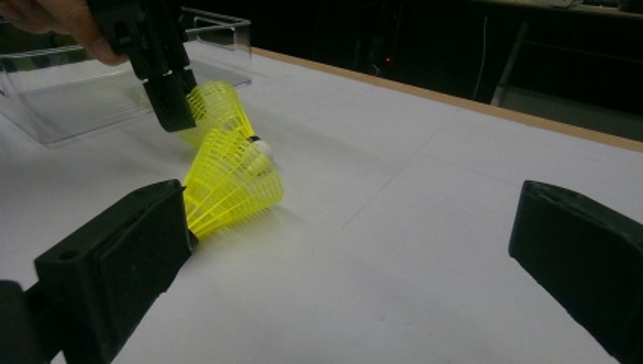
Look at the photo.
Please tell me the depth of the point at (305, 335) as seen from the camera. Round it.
16 cm.
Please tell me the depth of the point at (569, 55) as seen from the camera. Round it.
113 cm.
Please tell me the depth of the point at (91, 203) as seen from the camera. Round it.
22 cm.
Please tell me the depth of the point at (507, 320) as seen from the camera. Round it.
17 cm.
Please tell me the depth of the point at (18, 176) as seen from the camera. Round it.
24 cm.
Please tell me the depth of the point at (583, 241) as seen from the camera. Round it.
7 cm.
